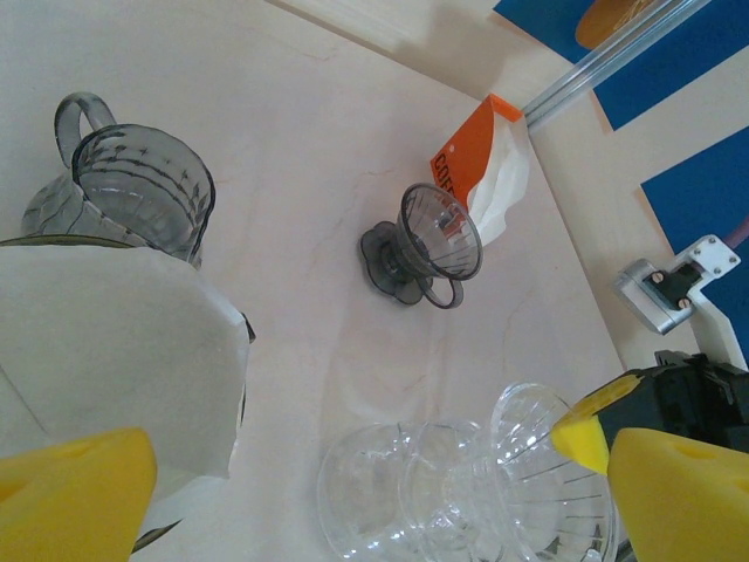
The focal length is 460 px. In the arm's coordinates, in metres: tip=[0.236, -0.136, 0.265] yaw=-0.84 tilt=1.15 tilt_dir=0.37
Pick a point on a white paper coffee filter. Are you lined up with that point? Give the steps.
White paper coffee filter: at (117, 340)
Going straight down, the gripper lands at: (118, 532)
Gap right in the image: about -0.043 m
Gap up in the image: about 0.054 m
Image right, in the arm's axes = (cos(yaw), sin(yaw)) = (cos(-0.84), sin(-0.84)) = (0.667, -0.745)
Image up, in the arm's axes = (-sin(yaw), cos(yaw)) = (0.745, 0.667)
Move = gap right * image right + gap up * image up = -0.043 * (0.667, -0.745) + 0.054 * (0.745, 0.667) = (0.012, 0.068) m
New position = tip + move = (0.236, -0.136) + (0.012, 0.068) = (0.248, -0.068) m
Length of the move = sqrt(0.012^2 + 0.068^2) = 0.069 m
Lined up (within 0.02 m)? 0.069 >= 0.02, so no
